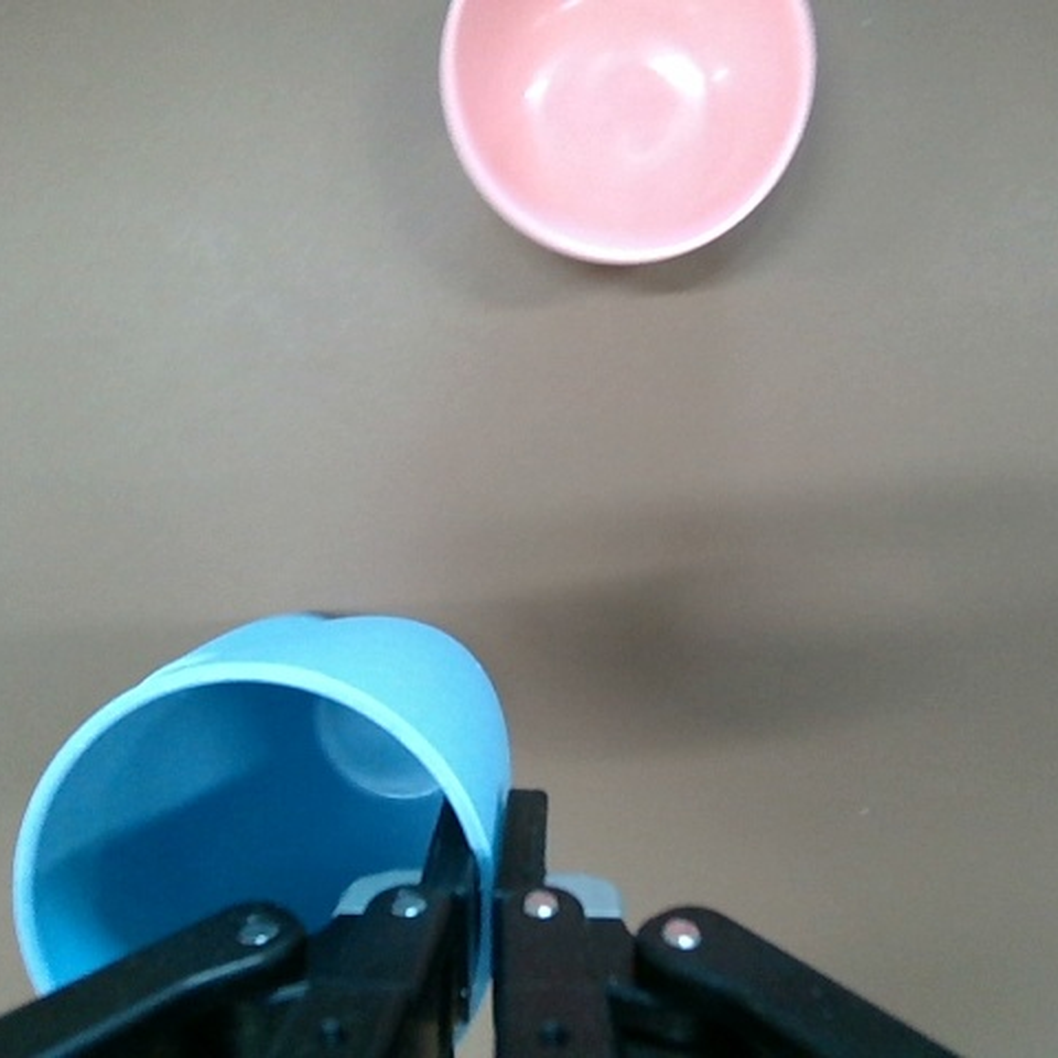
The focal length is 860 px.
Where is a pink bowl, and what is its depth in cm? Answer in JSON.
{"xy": [622, 126], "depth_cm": 35.1}
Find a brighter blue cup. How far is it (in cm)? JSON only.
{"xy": [283, 765], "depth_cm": 22.0}
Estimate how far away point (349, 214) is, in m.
0.37
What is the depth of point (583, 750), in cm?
41.4
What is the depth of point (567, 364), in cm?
38.2
